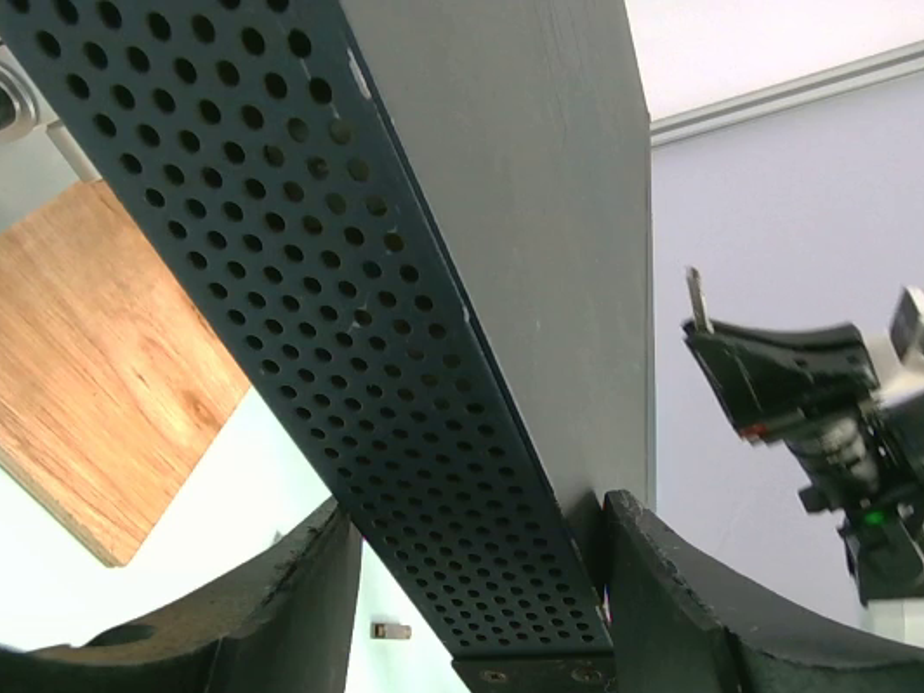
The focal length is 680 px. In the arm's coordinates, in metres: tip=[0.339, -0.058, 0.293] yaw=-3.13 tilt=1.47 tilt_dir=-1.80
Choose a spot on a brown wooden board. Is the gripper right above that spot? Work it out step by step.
Brown wooden board: pixel (77, 363)
Going straight down, the gripper lands at: (482, 503)
Error right in the image ≈ 0.073 m (as if seen from straight overhead; perspective puts the point's pixel left of the landing spot)
Error up in the image ≈ 0.139 m
Image right, in the arm's axes = (cos(yaw), sin(yaw)) = (cos(-3.13), sin(-3.13)) = (-1.000, -0.012)
Image up, in the arm's axes = (-sin(yaw), cos(yaw)) = (0.012, -1.000)
Move = error right · image right + error up · image up = 0.073 · (-1.000, -0.012) + 0.139 · (0.012, -1.000) = (-0.071, -0.140) m
Target = tip + move = (0.339, -0.058) + (-0.071, -0.140) = (0.268, -0.198) m
Distance to move = √((-0.071)² + (-0.140)²) = 0.157 m
Lined up (within 0.02 m)? 0.157 ≥ 0.02, so no
